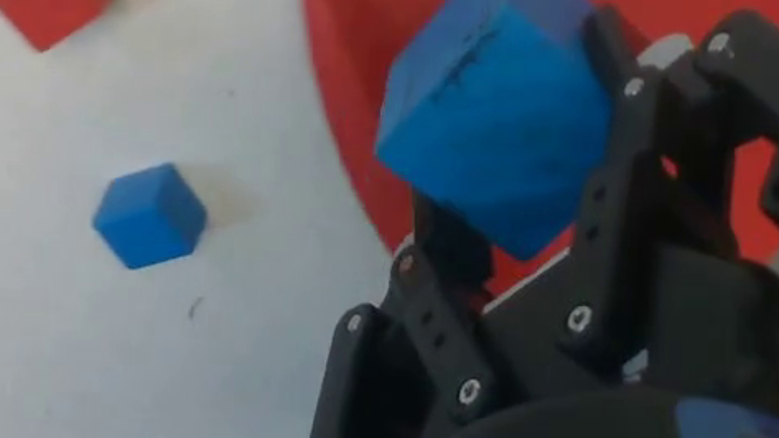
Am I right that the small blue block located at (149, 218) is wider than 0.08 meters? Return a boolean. False
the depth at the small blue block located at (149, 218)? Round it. 0.39 meters.
